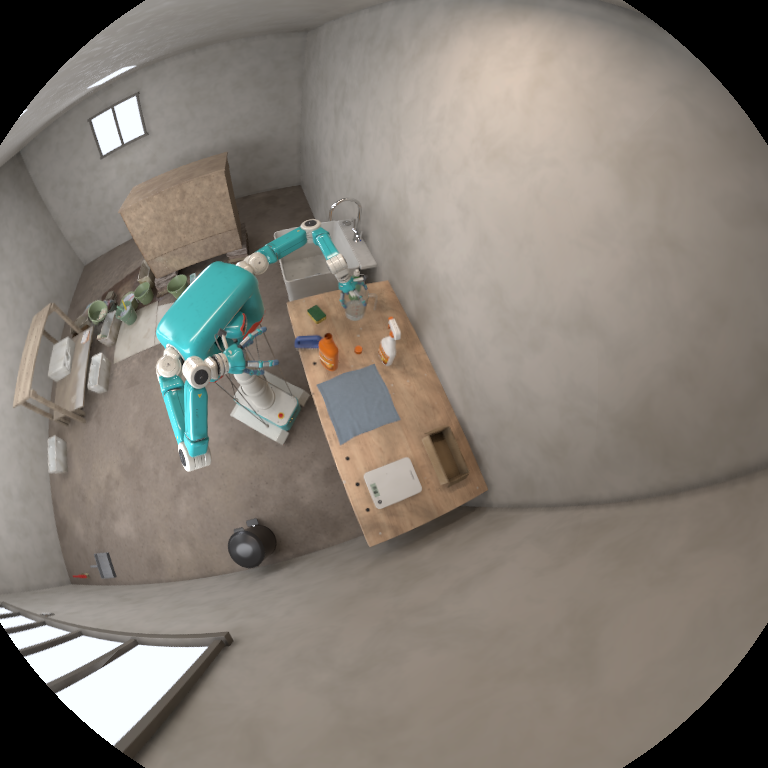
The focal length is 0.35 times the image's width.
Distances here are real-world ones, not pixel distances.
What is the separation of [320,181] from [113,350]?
2907mm

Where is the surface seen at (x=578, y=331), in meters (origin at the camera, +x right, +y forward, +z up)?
(0.498, 0.566, 0.134)

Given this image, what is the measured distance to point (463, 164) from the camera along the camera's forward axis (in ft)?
2.249

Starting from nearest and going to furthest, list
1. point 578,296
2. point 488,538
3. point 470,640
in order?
point 470,640, point 578,296, point 488,538

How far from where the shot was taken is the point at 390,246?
4.599 ft

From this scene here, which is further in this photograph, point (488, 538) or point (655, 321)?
point (488, 538)

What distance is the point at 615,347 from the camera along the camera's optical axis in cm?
47.3

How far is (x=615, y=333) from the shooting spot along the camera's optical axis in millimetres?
463

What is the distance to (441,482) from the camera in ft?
3.643

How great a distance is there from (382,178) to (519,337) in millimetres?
1145

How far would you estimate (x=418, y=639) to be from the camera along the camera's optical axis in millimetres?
393

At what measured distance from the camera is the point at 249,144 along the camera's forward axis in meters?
2.341

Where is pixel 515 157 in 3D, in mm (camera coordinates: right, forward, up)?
(363, 505, 625)

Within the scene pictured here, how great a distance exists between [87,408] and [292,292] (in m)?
2.645

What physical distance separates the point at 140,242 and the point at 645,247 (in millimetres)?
3325

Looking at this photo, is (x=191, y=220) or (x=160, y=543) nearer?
(x=160, y=543)

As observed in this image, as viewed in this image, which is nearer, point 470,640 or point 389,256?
point 470,640

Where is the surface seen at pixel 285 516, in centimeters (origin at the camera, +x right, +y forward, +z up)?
(-71.9, 174.0, -96.7)

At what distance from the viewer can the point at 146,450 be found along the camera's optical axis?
1666 mm

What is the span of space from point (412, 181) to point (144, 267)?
3300 millimetres

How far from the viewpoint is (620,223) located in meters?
0.349

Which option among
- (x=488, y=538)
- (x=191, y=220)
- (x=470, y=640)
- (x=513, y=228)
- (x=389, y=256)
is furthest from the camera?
(x=191, y=220)

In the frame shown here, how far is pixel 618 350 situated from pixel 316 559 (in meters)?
1.805
